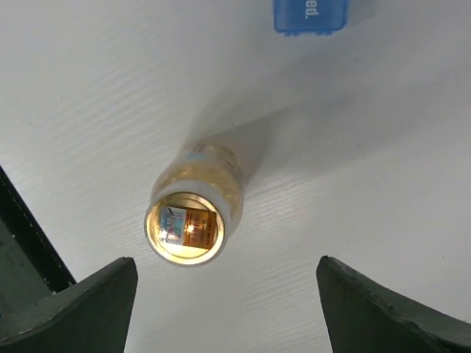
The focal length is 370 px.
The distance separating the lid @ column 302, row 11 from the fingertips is 146 mm.
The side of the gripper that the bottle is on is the left.
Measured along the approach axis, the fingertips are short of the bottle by 28 mm.
